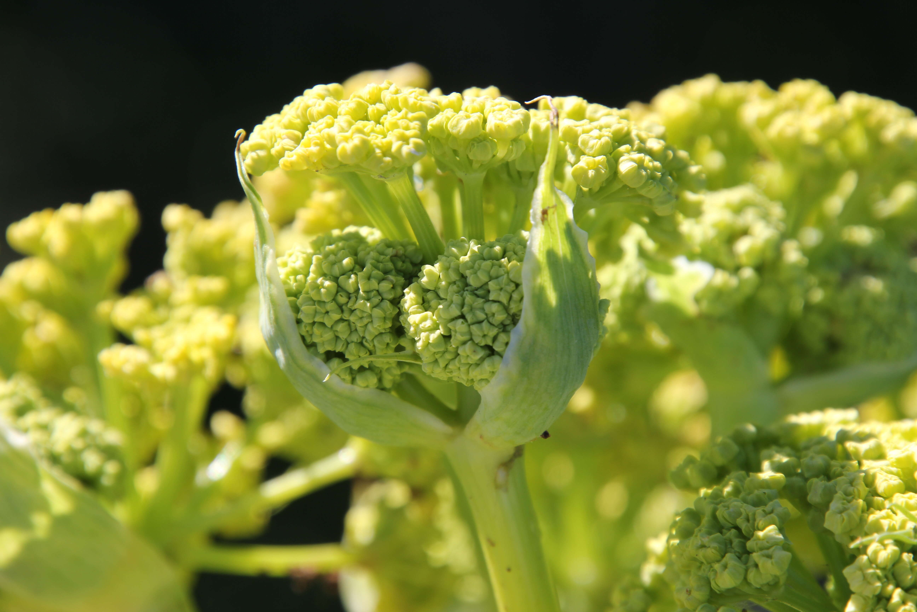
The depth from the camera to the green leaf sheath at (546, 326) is 14.8 centimeters.
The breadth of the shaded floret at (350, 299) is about 2.2 centimeters.
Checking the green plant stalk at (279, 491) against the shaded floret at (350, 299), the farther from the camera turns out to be the green plant stalk.
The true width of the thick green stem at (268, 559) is 0.6 centimeters.
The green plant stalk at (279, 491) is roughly 0.6 centimeters across.
